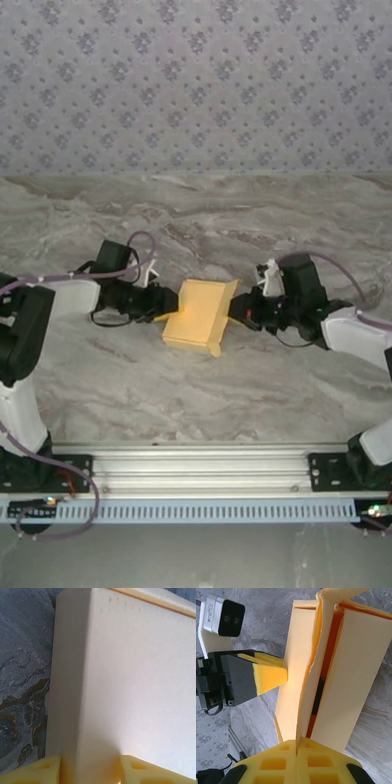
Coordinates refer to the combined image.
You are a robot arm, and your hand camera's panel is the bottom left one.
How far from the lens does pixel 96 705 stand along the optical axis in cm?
7.7

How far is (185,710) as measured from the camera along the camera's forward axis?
0.112 meters

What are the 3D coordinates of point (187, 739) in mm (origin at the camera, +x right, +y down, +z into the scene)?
(49, 30, 118)

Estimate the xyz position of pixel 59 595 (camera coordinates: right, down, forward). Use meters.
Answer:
(-0.018, -0.042, 0.098)

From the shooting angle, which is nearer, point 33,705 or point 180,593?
point 33,705

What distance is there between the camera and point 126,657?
3.26 inches

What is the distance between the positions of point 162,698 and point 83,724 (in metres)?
0.043

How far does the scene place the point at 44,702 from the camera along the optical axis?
0.107 metres

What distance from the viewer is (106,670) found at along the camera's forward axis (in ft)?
0.256

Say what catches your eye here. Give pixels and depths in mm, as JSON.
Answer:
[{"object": "box", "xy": [149, 678], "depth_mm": 92}]

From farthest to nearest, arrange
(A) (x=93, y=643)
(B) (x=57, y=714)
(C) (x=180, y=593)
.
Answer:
(C) (x=180, y=593), (B) (x=57, y=714), (A) (x=93, y=643)

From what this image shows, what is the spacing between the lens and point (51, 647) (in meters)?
0.106

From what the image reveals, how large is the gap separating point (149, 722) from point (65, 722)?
0.038 metres

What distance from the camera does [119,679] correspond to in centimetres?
8.2

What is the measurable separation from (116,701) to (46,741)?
0.164 ft

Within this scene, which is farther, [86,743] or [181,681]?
[181,681]

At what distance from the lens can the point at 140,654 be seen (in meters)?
0.087

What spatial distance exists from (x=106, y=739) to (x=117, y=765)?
0.048ft
